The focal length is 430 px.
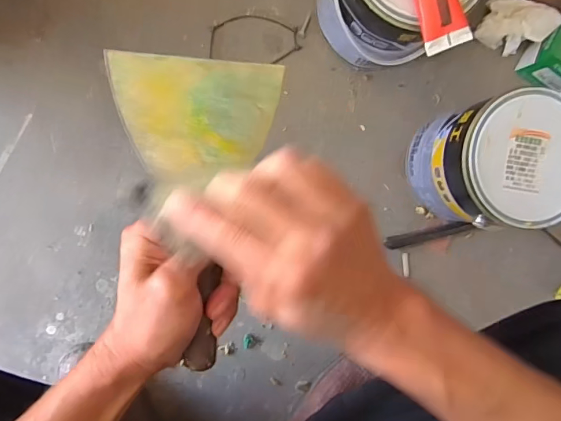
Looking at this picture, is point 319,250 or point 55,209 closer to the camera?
point 319,250

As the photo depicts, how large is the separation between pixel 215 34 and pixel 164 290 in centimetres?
42.0

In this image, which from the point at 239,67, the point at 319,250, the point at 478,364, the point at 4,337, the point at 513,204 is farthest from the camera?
the point at 4,337

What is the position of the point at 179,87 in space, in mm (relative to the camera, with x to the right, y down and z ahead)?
(-69, -85, 295)

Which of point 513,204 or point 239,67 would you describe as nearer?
point 239,67

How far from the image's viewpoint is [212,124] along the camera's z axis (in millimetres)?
304

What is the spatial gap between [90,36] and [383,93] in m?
0.40

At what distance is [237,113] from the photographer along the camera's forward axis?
1.015ft

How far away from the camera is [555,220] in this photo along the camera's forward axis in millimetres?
475

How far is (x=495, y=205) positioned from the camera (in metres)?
0.46

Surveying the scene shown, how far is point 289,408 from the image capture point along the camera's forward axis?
2.021 feet

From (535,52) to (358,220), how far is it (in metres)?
0.53

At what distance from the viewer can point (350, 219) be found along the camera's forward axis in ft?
0.80

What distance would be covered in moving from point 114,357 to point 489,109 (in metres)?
0.43

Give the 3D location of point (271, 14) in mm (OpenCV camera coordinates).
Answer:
(-12, -264, 575)

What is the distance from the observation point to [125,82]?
0.937 feet

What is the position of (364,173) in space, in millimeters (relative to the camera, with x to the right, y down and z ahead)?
(121, -54, 612)

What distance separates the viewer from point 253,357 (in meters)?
0.61

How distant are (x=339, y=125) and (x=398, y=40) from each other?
15.2 centimetres

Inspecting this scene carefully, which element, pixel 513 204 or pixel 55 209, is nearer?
pixel 513 204

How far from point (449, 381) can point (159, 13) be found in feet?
1.78

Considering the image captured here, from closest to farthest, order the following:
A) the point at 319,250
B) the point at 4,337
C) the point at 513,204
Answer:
the point at 319,250, the point at 513,204, the point at 4,337

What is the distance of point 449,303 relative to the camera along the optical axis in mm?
638
